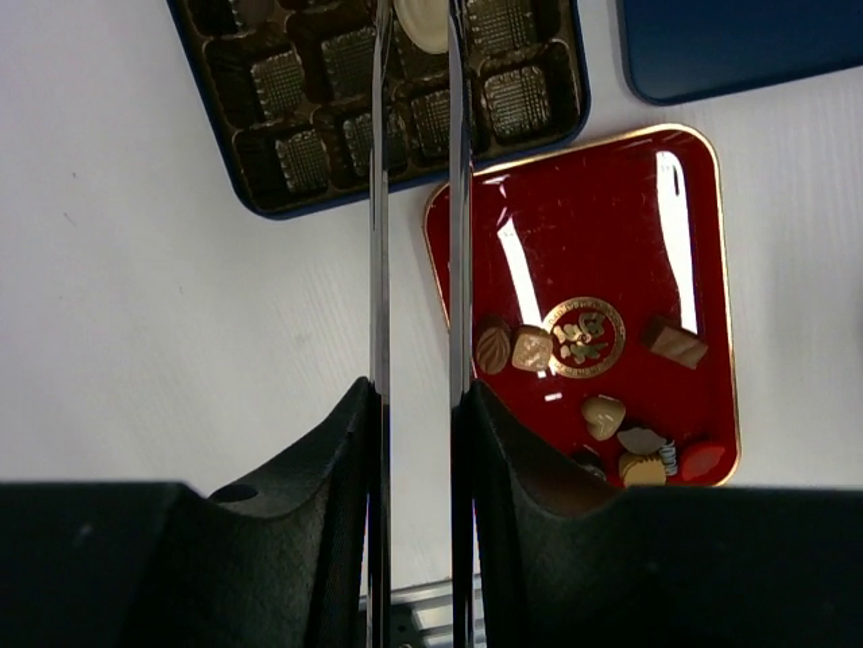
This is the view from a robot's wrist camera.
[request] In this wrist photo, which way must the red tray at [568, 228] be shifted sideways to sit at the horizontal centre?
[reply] left
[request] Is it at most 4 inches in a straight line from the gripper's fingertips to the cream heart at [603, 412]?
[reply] no
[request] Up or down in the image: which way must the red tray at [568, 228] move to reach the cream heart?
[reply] down
